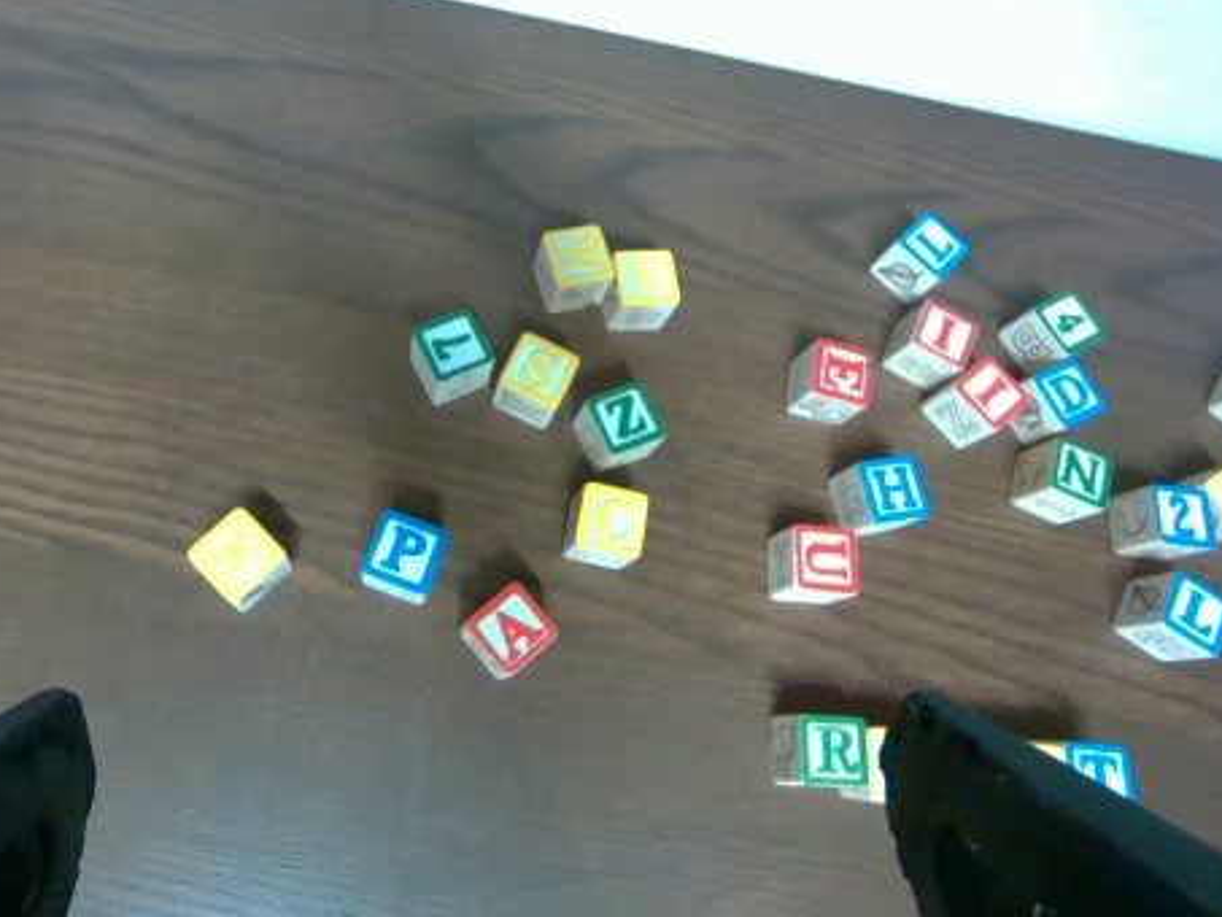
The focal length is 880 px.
If the yellow cube @ (238,556) and the pale block @ (921,257) swapped places, on which side of the pale block @ (921,257) would the yellow cube @ (238,556) then be in the image, right or left?
A. right
B. left
-> A. right
Which side of the pale block @ (921,257), right or left from the camera's view, is farther from the yellow cube @ (238,556) for a hand to reach in?
A. left
B. right
-> B. right
If the picture were mirrored top-to-bottom, would the pale block @ (921,257) then sit nearer the bottom edge than the yellow cube @ (238,556)?
A. no
B. yes
-> B. yes
